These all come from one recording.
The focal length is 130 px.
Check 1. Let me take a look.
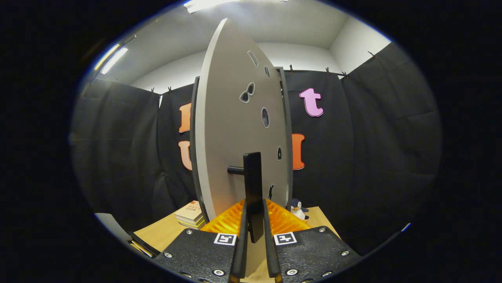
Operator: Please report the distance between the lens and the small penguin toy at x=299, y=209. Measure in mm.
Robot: approximately 581 millimeters
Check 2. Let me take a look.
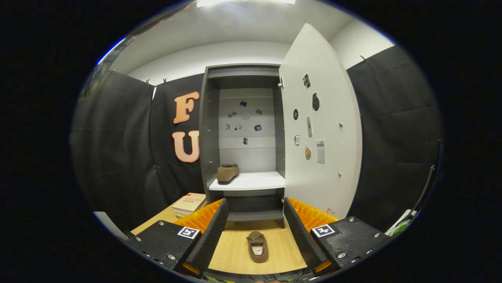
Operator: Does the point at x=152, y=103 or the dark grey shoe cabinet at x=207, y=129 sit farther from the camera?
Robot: the point at x=152, y=103
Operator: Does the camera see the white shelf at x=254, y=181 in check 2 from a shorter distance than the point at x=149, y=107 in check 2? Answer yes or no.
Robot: yes
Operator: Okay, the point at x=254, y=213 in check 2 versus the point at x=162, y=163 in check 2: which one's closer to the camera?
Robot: the point at x=254, y=213 in check 2
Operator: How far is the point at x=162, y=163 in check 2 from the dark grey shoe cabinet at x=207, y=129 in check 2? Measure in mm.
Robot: approximately 736 millimeters
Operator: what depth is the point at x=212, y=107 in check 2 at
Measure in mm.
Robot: approximately 600 millimeters
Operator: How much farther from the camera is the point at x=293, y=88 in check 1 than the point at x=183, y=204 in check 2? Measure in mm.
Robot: 279 millimeters
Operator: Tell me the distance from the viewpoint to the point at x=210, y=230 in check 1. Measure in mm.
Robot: approximately 74 millimeters
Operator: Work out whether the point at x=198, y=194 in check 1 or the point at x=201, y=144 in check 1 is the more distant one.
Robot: the point at x=198, y=194 in check 1
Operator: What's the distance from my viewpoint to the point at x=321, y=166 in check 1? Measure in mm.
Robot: approximately 832 millimeters
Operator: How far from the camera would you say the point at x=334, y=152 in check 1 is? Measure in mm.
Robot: approximately 814 millimeters
